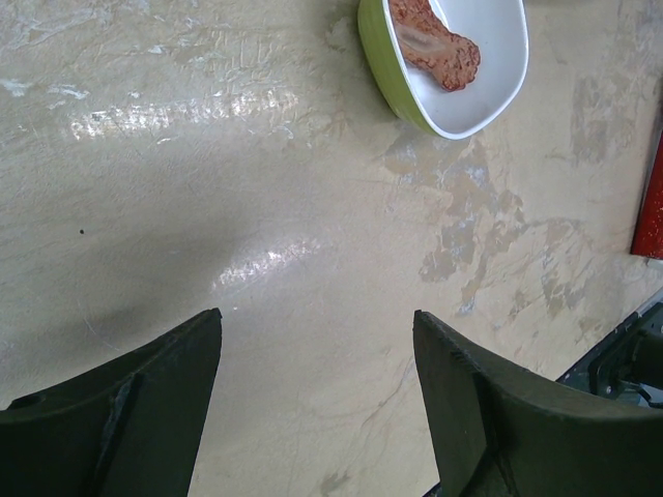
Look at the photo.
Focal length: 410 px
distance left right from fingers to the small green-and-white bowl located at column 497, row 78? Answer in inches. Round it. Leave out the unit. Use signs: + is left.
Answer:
-4
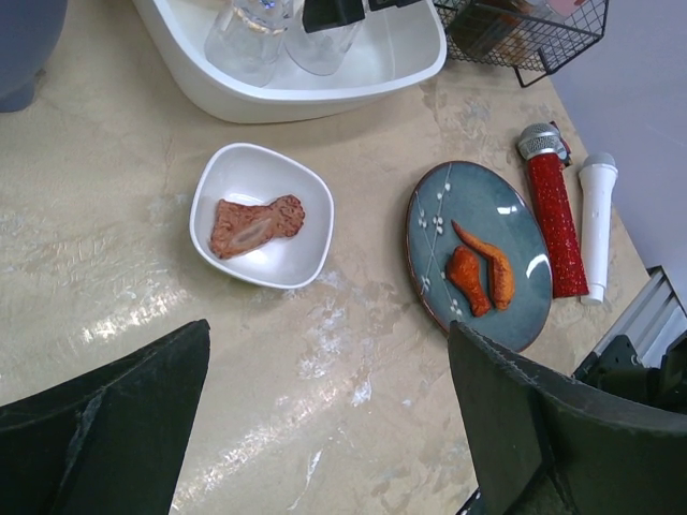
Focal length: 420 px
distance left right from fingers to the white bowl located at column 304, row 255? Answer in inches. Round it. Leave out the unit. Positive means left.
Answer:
1
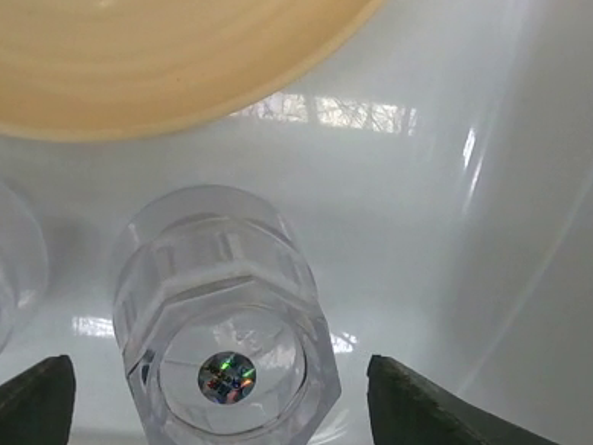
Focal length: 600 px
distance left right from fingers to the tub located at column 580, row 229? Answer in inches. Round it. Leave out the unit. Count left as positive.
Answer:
-4
